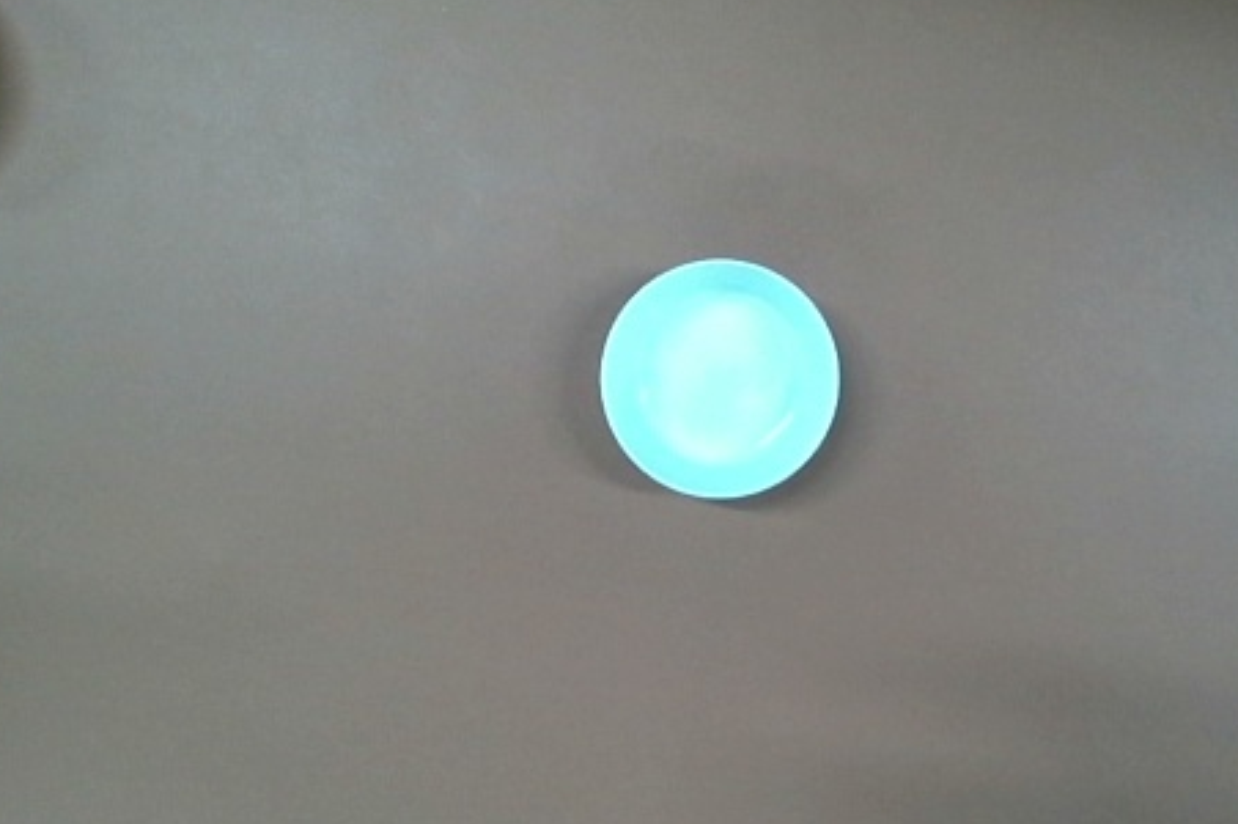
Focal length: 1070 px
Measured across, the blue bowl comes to 12.3 cm.
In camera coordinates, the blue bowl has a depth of 57.3 cm.
